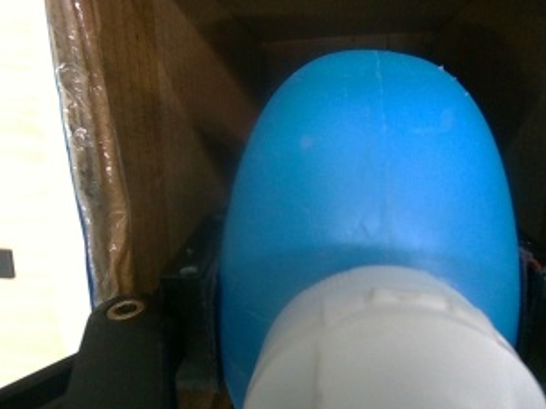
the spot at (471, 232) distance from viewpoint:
6.7 cm
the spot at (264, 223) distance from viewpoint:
7.3 cm
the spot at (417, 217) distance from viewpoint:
6.7 cm
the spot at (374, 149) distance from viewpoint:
6.9 cm
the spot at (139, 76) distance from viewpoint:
8.3 cm
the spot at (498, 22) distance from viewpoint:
11.0 cm
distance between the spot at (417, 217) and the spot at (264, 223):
2.8 cm
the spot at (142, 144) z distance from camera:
8.4 cm
